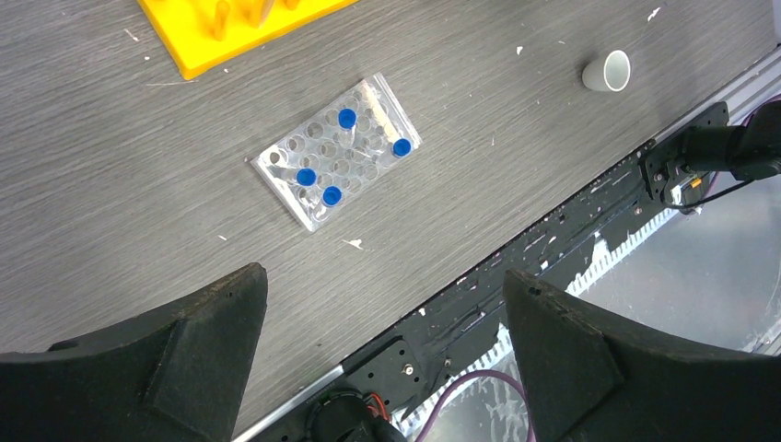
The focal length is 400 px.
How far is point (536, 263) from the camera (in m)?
0.495
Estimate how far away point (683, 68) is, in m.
0.561
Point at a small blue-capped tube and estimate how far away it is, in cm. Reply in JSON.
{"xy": [348, 119], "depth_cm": 29.0}
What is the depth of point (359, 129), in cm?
35.4
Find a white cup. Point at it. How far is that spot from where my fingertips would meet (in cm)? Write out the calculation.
Where the fingertips would meet: at (383, 271), depth ≈ 14.9 cm
White cup: at (606, 73), depth ≈ 45.2 cm
Forward = object depth - fingertip depth = 45.2 - 14.9 = 30.3 cm
Right of the fingertips ≈ 25.0 cm
Down from the fingertips ≈ -19.0 cm
Straight-line distance = sqrt(forward^2 + right^2 + down^2) = sqrt(30.3^2 + 25.0^2 + (-19.0)^2) = 43.6 cm
